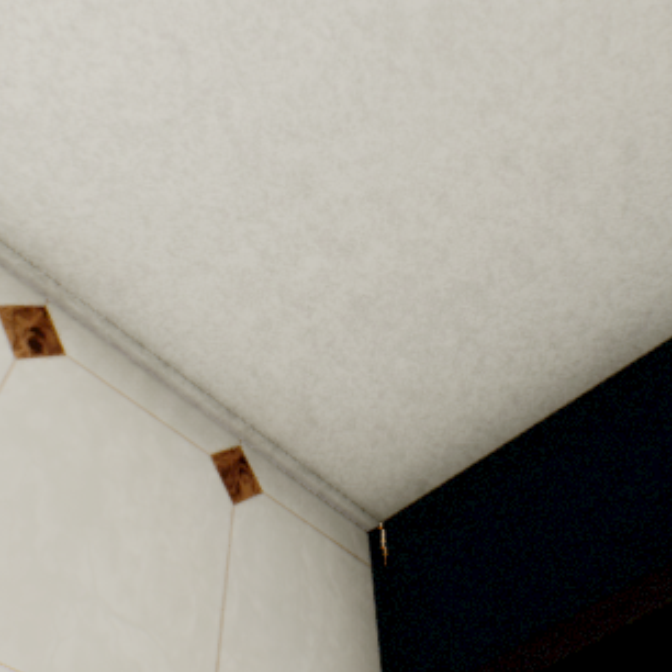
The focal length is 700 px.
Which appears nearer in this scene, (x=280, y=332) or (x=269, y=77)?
(x=269, y=77)

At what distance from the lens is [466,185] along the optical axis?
73.0 inches

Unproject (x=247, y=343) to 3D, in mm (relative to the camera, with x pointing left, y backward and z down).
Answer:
(262, -2156, 5)

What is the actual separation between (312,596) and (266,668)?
32 cm

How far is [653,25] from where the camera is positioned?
160cm

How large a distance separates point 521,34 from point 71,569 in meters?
1.59

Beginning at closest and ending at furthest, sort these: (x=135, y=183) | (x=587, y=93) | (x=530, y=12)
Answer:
(x=530, y=12), (x=587, y=93), (x=135, y=183)

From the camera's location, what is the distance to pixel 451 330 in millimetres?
2161

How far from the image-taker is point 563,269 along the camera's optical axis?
2039 millimetres

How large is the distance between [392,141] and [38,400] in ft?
3.57

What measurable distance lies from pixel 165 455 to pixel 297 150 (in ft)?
3.04

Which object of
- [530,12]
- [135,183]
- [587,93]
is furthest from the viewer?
[135,183]

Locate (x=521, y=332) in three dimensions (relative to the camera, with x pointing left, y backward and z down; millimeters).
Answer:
(-575, -2180, -25)

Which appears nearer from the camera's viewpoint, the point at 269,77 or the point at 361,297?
the point at 269,77

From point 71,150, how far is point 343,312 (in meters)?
0.87

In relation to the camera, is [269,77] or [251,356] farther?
[251,356]

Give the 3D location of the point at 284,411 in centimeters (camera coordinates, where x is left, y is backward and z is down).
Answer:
(16, -233, 22)

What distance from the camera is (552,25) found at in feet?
5.22

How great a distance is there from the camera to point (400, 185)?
185 cm

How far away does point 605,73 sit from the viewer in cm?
167

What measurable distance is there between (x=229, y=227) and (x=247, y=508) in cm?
85

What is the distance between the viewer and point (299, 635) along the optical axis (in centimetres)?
212

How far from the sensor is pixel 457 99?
1702 millimetres
